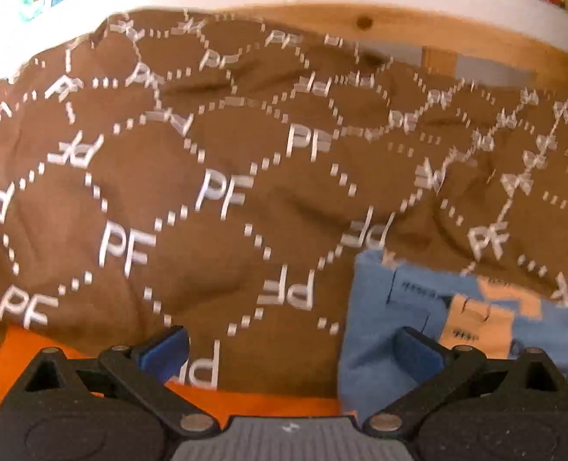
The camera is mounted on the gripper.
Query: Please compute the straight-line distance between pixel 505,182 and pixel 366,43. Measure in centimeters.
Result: 25.4 centimeters.
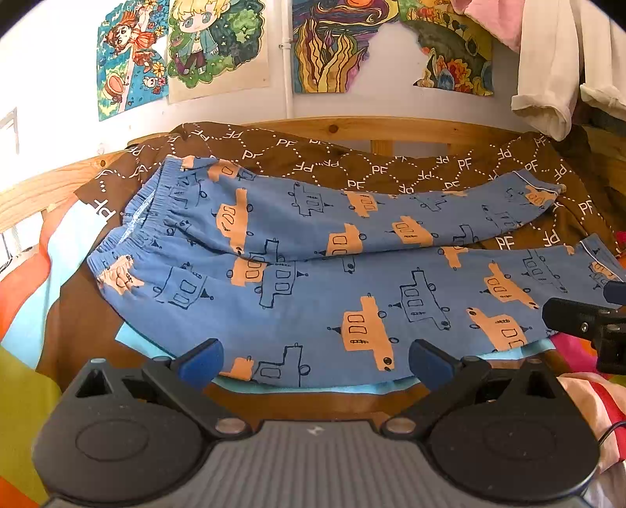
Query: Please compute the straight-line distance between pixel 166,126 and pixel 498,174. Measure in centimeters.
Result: 80.0 centimeters.
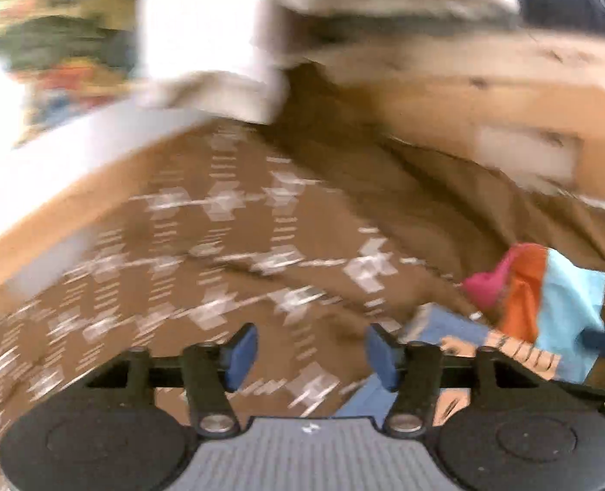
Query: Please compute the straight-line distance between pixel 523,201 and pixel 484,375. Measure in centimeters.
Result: 21.7 centimeters.
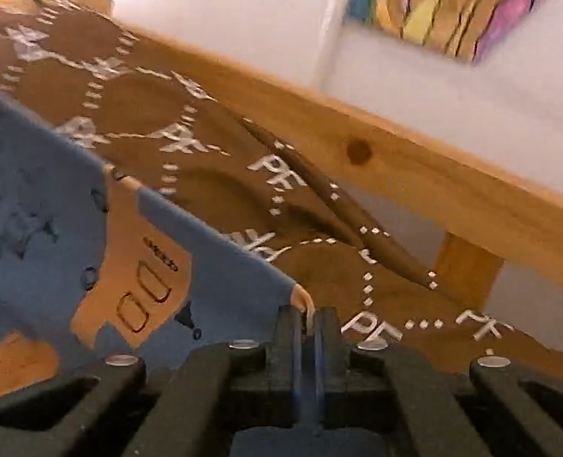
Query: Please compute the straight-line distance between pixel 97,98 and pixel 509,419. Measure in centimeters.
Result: 40.5 centimeters.
